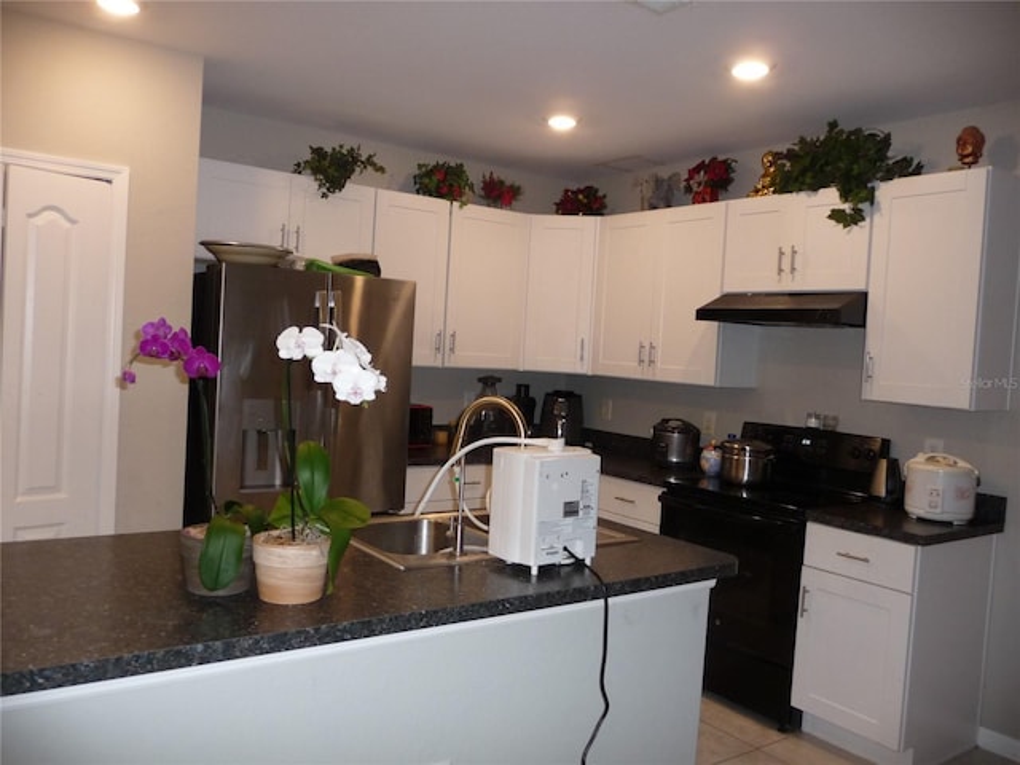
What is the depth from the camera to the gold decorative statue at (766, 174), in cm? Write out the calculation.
Edge pixels: (774, 151), (758, 196)
True size across the view ≈ 21.7 cm
Size in pixels = √((774 - 758)² + (196 - 151)²) = 48 px
Focal length ≈ 810 px
Distance = focal length · true size / size in pixels = 810 · 21.7 / 48 = 366.2 cm
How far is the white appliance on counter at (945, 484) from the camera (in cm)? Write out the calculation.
Edge pixels: (904, 488), (978, 488)
True size across the view ≈ 27.3 cm
Size in pixels = 978 - 904 = 74 px
Distance = focal length · true size / size in pixels = 810 · 27.3 / 74 = 298.8 cm
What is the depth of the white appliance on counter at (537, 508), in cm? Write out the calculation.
Edge pixels: (535, 446), (535, 573)
True size across the view ≈ 29.4 cm
Size in pixels = 573 - 446 = 127 px
Distance = focal length · true size / size in pixels = 810 · 29.4 / 127 = 187.5 cm
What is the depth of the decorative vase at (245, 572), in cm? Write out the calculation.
Edge pixels: (181, 562), (253, 562)
True size across the view ≈ 13.7 cm
Size in pixels = 253 - 181 = 72 px
Distance = focal length · true size / size in pixels = 810 · 13.7 / 72 = 154.1 cm
